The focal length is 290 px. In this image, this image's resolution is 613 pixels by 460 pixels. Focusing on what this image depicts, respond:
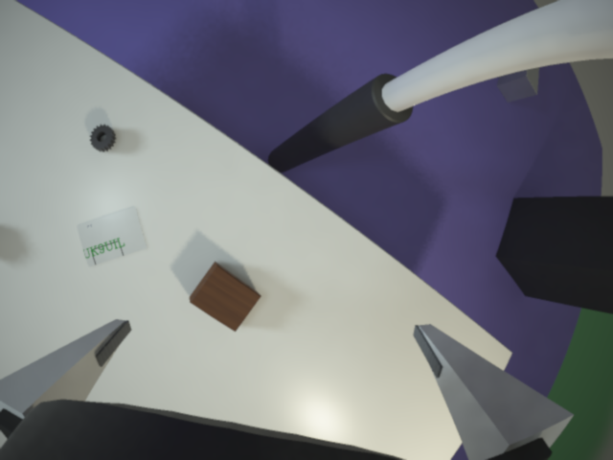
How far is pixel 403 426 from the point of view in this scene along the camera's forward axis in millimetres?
516

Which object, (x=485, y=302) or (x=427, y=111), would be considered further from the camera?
(x=485, y=302)

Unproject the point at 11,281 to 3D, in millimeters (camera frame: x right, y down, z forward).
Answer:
(-398, 69, 249)

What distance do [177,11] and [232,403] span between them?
48.91 inches

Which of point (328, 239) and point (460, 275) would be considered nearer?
point (328, 239)

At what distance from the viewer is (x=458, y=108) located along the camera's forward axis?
4.549 ft

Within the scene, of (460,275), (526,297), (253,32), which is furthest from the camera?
(526,297)

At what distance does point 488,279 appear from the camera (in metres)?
1.54

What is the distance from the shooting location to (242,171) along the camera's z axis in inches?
14.64

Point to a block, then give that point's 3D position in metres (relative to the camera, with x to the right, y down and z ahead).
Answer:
(224, 297), at (-0.099, 0.082, 0.341)

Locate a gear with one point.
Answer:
[100, 134]

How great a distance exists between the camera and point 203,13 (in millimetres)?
869

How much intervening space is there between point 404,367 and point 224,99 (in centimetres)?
96.5

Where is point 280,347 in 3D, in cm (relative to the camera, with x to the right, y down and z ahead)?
(-3.8, 17.0, 40.1)

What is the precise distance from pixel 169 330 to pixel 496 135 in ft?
6.52

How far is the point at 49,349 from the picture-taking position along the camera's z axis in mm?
271

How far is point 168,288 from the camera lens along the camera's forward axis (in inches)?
13.40

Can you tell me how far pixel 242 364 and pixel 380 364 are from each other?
24.7 centimetres

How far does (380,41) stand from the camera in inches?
46.26
